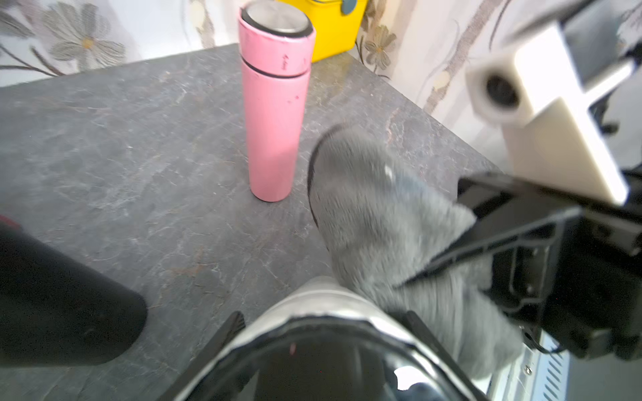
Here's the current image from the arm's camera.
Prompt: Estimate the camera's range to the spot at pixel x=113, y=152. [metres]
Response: 0.321 metres

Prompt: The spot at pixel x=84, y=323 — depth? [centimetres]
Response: 16.0 centimetres

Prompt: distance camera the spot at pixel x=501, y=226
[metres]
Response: 0.112 metres

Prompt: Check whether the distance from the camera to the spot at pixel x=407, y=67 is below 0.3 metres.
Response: no

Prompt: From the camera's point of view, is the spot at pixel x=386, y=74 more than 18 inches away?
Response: yes

